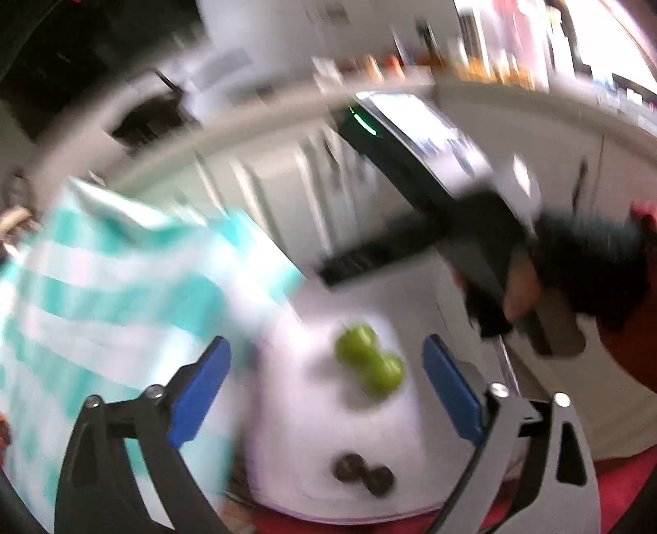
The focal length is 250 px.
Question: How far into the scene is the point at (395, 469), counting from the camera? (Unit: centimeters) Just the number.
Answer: 22.9

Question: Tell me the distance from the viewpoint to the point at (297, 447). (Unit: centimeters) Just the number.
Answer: 27.1

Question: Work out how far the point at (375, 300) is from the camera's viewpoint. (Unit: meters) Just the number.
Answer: 0.416

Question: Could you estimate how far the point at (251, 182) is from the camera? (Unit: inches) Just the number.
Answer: 19.5

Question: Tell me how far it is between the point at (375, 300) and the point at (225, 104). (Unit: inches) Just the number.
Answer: 30.7

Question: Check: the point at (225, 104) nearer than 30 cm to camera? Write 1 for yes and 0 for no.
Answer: 0

